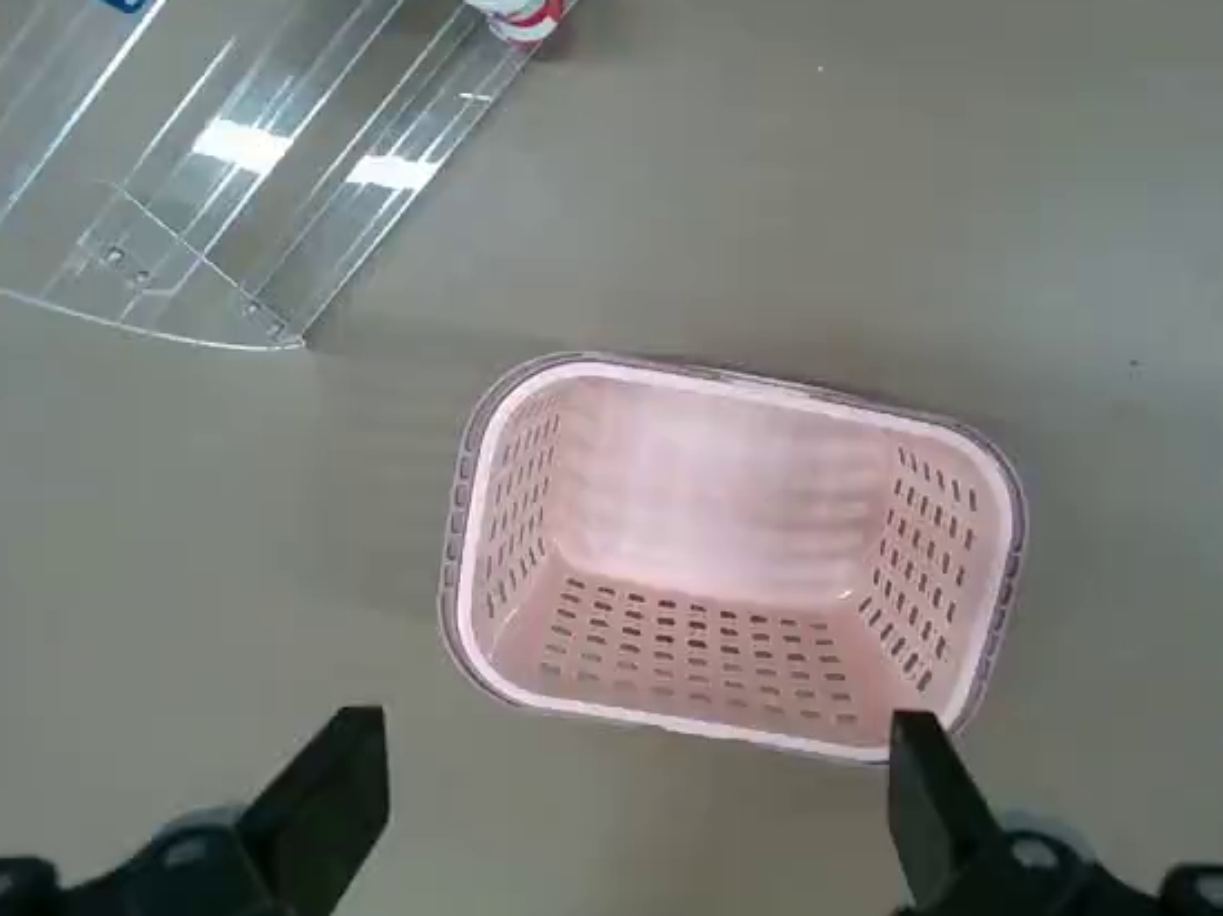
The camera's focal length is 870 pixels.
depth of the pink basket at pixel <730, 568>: 62.9 cm
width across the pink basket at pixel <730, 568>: 20.0 cm
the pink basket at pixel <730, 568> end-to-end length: 29.9 cm
